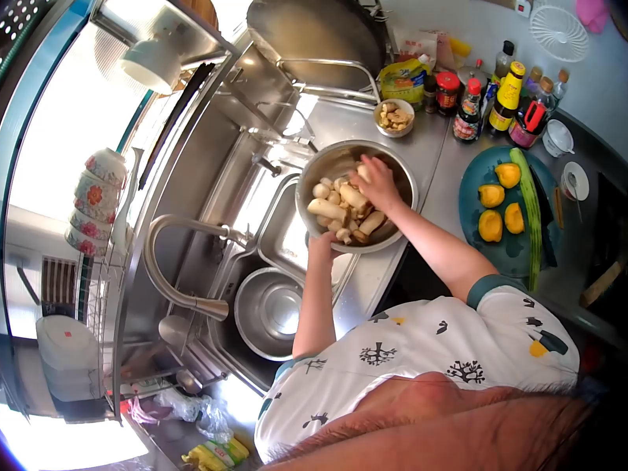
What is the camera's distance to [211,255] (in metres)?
0.80

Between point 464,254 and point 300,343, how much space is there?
0.35 meters

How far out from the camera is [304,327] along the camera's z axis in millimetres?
463

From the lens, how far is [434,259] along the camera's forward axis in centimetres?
40.0

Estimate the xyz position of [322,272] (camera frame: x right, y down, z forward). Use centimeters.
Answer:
(1.6, 7.6, 48.6)

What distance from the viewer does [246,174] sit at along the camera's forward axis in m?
0.83

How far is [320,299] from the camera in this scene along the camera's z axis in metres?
0.48

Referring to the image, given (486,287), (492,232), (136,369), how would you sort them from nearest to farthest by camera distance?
(486,287)
(492,232)
(136,369)

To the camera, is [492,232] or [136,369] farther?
[136,369]

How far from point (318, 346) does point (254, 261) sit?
57.4 centimetres

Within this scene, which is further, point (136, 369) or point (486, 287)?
point (136, 369)

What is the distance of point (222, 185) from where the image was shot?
731mm

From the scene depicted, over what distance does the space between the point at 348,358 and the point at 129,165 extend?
533mm

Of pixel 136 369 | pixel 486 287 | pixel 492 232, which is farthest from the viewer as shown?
pixel 136 369

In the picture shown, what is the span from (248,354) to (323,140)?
84.6cm

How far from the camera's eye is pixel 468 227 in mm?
517

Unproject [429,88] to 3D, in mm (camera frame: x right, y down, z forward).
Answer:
(313, -384, 502)

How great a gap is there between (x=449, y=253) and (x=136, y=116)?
70.7 cm

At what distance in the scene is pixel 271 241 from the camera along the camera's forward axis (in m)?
0.85

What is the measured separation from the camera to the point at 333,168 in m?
0.61

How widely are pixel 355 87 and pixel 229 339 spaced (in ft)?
3.41

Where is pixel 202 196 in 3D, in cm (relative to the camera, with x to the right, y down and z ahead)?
(-35.8, -12.4, 71.2)
